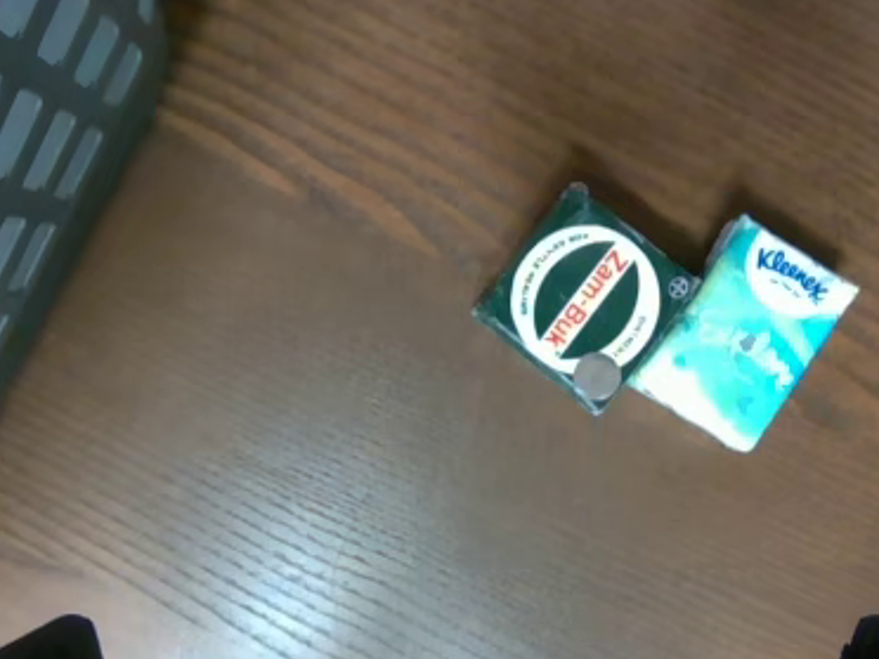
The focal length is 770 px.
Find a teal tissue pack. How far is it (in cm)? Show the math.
Position in the image: (724, 369)
Edge pixels: (690, 420), (798, 251)
Size in pixels = √((798 - 690)² + (420 - 251)²) = 201 px
True size ≈ 7.3 cm
Distance = focal length × true size / size in pixels = 770 × 7.3 / 201 = 28.0 cm
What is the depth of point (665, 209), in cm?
30.7
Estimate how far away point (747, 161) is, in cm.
30.5
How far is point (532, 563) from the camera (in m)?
0.316
